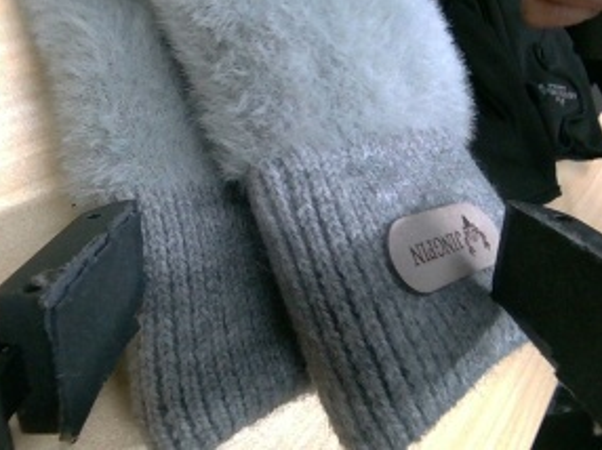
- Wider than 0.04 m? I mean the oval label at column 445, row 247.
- No
